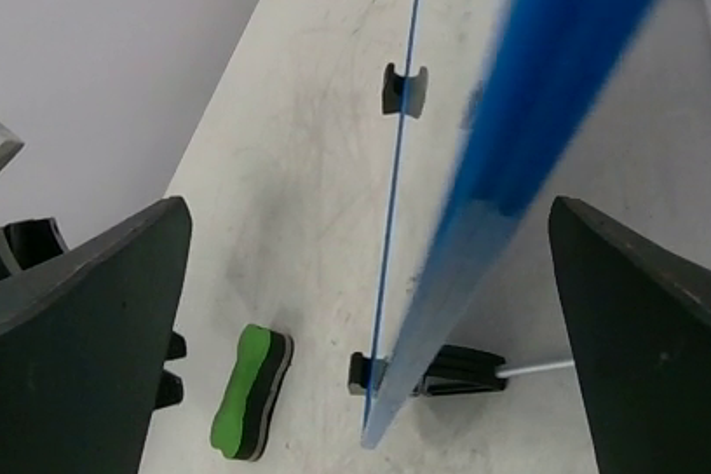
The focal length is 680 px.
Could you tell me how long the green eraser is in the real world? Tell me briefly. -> I'd say 7.1 cm.
